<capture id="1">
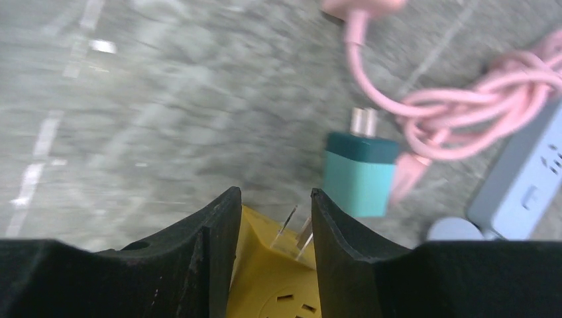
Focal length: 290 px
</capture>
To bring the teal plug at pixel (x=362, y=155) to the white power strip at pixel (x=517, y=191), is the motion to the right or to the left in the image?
right
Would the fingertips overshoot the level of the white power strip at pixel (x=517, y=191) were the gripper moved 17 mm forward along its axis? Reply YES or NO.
NO.
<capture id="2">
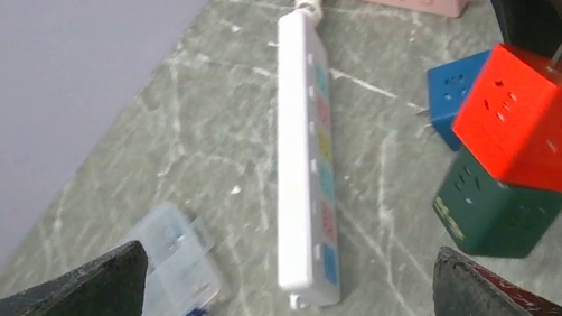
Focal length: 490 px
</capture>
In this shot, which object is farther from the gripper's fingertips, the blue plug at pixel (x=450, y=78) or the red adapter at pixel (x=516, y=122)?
blue plug
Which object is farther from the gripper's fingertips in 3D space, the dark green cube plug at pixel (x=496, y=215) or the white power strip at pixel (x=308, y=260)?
white power strip
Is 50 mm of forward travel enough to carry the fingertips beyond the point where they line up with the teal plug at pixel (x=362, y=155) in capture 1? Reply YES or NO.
YES.
